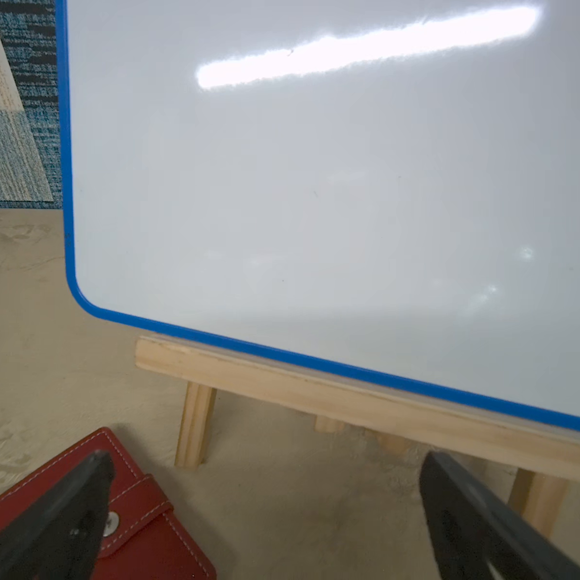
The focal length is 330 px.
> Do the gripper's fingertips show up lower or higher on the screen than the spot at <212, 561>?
higher
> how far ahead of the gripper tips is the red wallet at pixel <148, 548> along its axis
roughly 2.4 cm
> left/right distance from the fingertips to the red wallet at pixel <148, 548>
left by 5.8 cm
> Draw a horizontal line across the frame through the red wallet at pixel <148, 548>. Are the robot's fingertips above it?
yes
